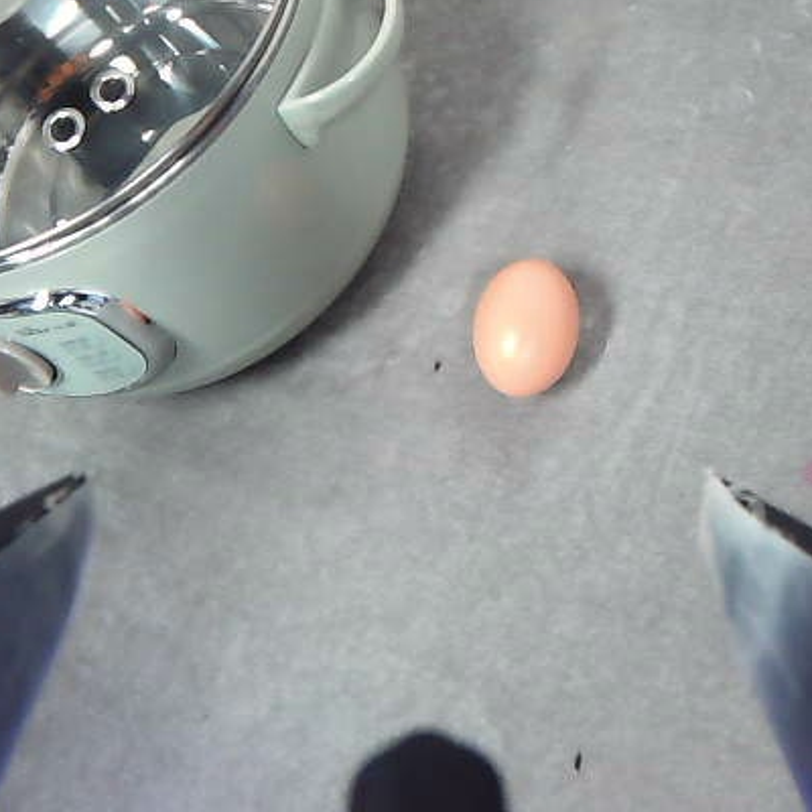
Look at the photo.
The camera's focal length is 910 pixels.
If I'm the end effector, what's the offset to the lid from my fingertips?
=> 7 in left; 1 in up; 14 in forward
Which way should I jog the tool to line it up with the pot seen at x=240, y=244, left or right?
=> left
Are the gripper fingertips closer than 19 in to the egg?
=> yes
how far forward along the tool axis is the pot relative to the finger tips
=> roughly 9 in
